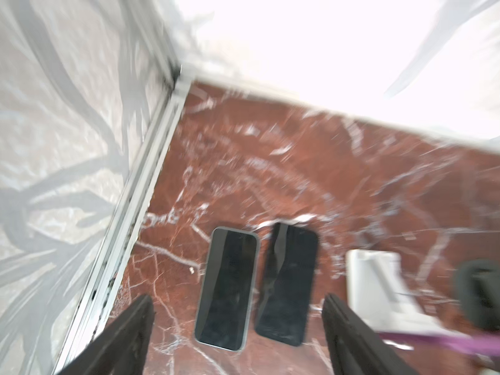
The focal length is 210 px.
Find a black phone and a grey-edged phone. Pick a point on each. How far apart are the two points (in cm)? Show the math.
Black phone: pixel (288, 282), depth ≈ 29.9 cm
Grey-edged phone: pixel (226, 288), depth ≈ 29.9 cm
Gap across the image ≈ 8.8 cm
Depth gap = 29.9 - 29.9 = 0.0 cm
Straight-line distance = √(gap across the image² + depth gap²) = √(8.8² + 0.0²) = 8.8 cm
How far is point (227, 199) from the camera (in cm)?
33.5
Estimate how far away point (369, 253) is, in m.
0.29
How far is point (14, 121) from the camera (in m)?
0.21
